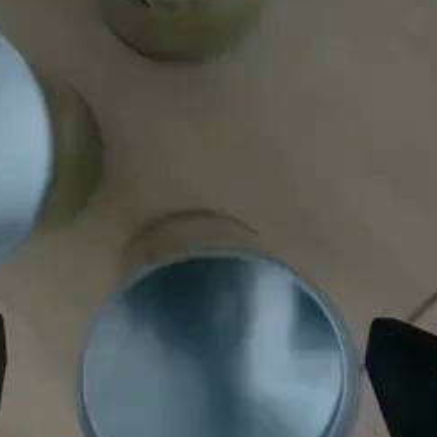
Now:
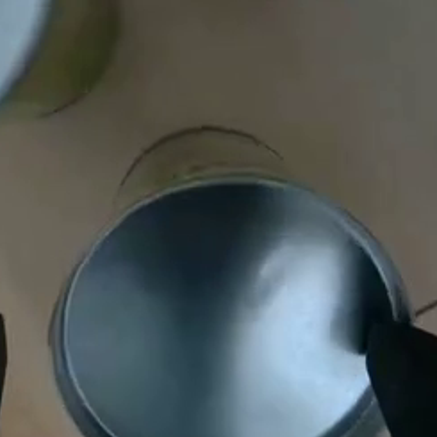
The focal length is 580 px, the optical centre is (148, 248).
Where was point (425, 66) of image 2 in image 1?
[358, 101]
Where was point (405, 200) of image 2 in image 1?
[379, 215]
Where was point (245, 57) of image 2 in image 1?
[207, 134]
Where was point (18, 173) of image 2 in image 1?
[41, 279]
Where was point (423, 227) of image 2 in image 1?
[402, 233]
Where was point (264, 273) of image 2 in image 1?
[260, 300]
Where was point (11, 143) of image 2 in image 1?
[30, 255]
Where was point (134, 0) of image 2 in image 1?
[104, 112]
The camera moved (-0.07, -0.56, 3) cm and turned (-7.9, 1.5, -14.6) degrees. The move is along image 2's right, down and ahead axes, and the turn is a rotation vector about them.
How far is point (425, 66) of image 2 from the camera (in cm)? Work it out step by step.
Same point in image 1: (358, 101)
Lens distortion: small
Corrected for the turn = (358, 101) rotated by (7.9, -1.5, 14.6) degrees = (390, 74)
Shift in x = 390 − 425 = -35 px
Pixels from centre = 390 − 148 = 242 px
Depth = (focal length × move right − pixels from centre × move ahead) / shift = (580 × (-0.07) − 242 × 3) / (-35) = (-40.6 − 726) / (-35) = -766.6 / (-35) = 21.9 cm
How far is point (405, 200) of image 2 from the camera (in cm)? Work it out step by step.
Same point in image 1: (379, 215)
Lens distortion: small
Corrected for the turn = (379, 215) rotated by (7.9, -1.5, 14.6) degrees = (375, 193)
Shift in x = 375 − 405 = -30 px
Pixels from centre = 375 − 148 = 227 px
Depth = (focal length × move right − pixels from centre × move ahead) / shift = (580 × (-0.07) − 227 × 3) / (-30) = (-40.6 − 681) / (-30) = -721.6 / (-30) = 24.1 cm
